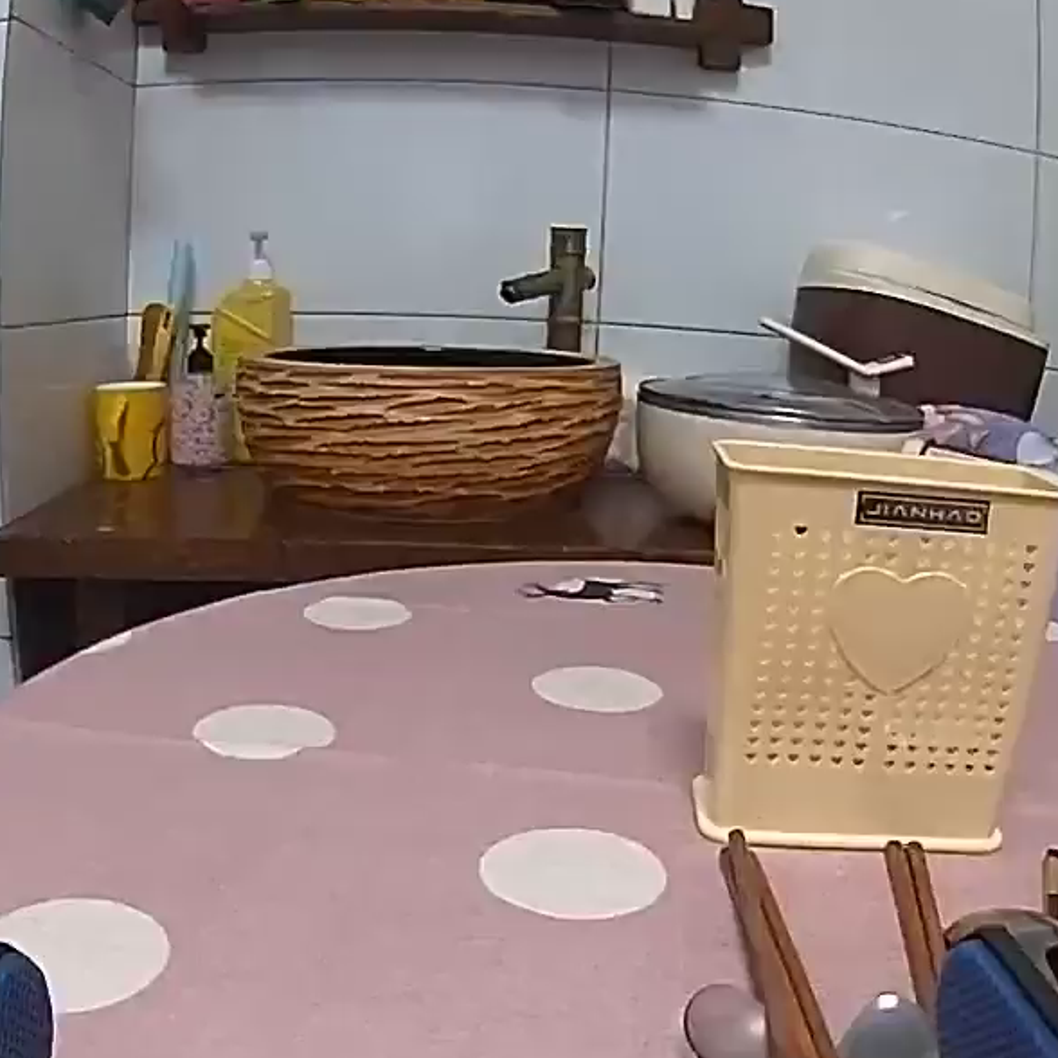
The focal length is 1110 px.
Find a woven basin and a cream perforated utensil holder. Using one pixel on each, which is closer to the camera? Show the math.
Woven basin: pixel (429, 421), depth ~ 93.2 cm
Cream perforated utensil holder: pixel (884, 657), depth ~ 40.9 cm
Depths: 40.9 < 93.2
Closer: cream perforated utensil holder
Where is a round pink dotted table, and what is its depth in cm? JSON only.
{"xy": [321, 853], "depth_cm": 42.0}
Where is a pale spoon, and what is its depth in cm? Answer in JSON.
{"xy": [733, 1035], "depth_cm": 30.7}
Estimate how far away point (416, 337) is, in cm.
133.1
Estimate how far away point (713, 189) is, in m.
1.29
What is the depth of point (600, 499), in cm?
112.7
